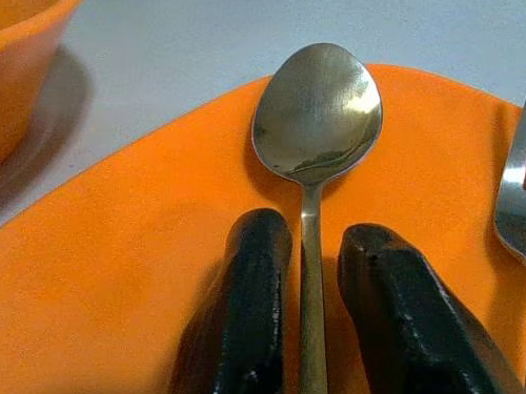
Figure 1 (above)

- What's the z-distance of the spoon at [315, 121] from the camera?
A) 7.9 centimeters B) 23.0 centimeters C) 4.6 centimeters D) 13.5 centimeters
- D
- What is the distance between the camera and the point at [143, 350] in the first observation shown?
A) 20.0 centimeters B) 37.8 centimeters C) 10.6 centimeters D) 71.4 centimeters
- C
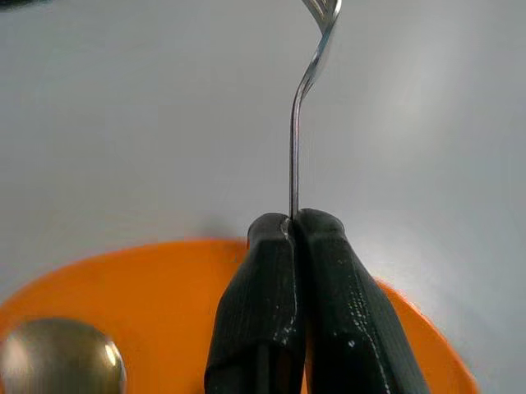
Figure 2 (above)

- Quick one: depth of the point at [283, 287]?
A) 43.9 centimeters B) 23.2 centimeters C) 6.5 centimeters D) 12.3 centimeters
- C
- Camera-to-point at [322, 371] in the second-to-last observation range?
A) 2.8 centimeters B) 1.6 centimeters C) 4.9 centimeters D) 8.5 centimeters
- D
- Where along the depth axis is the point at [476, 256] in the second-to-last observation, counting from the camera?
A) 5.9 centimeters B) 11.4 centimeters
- B
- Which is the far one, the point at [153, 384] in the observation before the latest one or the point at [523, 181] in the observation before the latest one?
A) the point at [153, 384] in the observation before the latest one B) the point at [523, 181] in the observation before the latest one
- B
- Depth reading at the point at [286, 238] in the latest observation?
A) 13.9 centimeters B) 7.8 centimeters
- B
